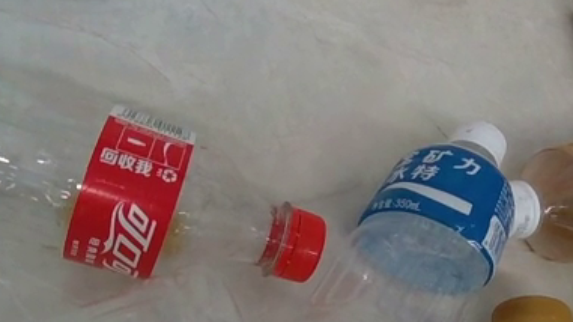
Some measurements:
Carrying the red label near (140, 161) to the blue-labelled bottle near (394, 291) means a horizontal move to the right in the frame.
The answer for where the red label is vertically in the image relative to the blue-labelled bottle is up.
